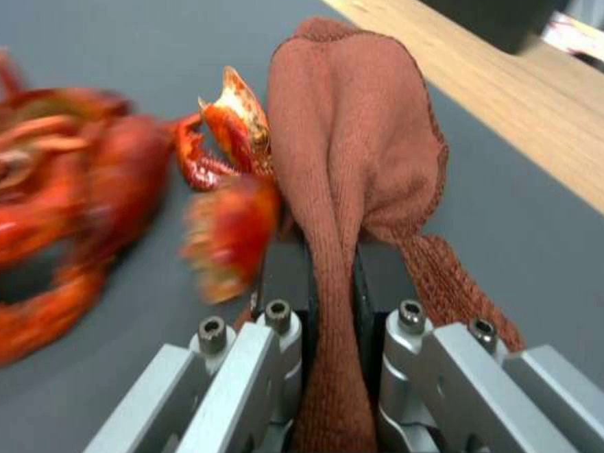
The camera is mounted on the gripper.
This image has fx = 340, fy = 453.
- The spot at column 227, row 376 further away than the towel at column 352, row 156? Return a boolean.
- False
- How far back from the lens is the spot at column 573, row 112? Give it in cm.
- 28.4 cm.
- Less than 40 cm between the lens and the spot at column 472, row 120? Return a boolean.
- True
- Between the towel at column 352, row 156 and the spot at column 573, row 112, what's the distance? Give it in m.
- 0.270 m.
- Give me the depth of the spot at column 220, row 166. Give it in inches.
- 6.0 in.
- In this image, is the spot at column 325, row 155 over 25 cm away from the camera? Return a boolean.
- False
